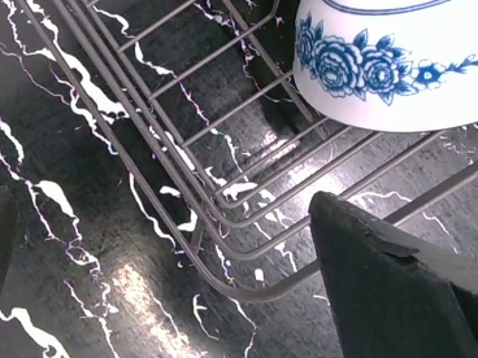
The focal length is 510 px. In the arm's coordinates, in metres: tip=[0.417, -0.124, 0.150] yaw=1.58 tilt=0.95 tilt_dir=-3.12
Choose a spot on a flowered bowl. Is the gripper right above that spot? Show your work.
Flowered bowl: at (443, 17)
Going straight down, the gripper lands at: (171, 193)
Gap right in the image ~ 0.097 m
Gap up in the image ~ 0.065 m
Image right, in the arm's axes = (cos(yaw), sin(yaw)) = (cos(1.58), sin(1.58)) = (-0.009, 1.000)
Image up, in the arm's axes = (-sin(yaw), cos(yaw)) = (-1.000, -0.009)
Move = gap right * image right + gap up * image up = 0.097 * (-0.009, 1.000) + 0.065 * (-1.000, -0.009) = (-0.066, 0.096) m
Target = tip + move = (0.417, -0.124) + (-0.066, 0.096) = (0.351, -0.028) m
Length of the move = sqrt((-0.066)**2 + 0.096**2) = 0.116 m
Lined up (within 0.02 m)? 0.116 >= 0.02, so no
